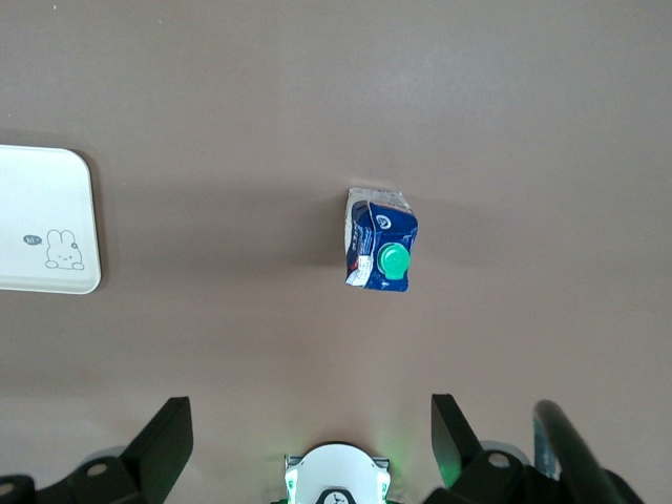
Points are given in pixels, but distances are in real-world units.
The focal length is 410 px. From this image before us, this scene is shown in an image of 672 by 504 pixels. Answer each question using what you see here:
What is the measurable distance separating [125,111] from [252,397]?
0.483 meters

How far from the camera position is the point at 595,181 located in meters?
0.570

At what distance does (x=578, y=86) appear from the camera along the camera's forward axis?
0.534 m

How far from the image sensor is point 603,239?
595 millimetres

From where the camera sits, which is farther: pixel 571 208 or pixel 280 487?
pixel 280 487

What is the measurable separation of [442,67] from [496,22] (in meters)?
0.084

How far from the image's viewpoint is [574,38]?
51.7 cm

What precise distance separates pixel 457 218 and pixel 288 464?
521 mm

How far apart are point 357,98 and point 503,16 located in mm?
209

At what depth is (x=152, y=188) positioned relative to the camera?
585 millimetres

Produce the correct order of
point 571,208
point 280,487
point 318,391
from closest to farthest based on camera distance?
point 571,208 → point 318,391 → point 280,487

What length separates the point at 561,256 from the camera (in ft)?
1.981

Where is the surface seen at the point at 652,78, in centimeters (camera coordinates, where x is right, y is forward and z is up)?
(41.2, 52.9, 23.0)

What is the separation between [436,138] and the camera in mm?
557

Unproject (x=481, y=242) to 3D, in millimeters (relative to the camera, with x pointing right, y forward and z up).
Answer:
(211, 600, 17)

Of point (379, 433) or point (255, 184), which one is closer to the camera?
point (255, 184)

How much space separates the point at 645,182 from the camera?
1.866ft

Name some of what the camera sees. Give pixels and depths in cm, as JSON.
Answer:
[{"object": "milk", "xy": [379, 239], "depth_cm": 40.9}, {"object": "tray", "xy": [47, 216], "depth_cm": 59.4}]
